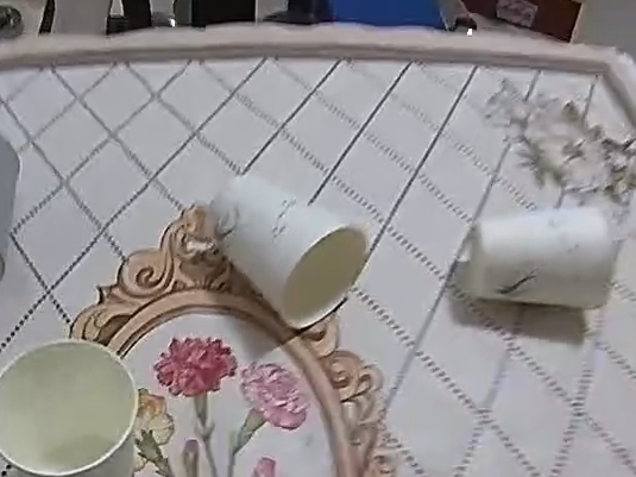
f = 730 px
**Question:** Wider than 2.6 centimetres? I mean the white paper cup at pixel 293,249. Return a boolean.
**Answer:** true

**Question:** Please tell me how long the white paper cup at pixel 293,249 is.
**Answer:** about 9.8 centimetres

**Question:** Estimate depth: the white paper cup at pixel 293,249.
**Answer:** about 43.1 centimetres

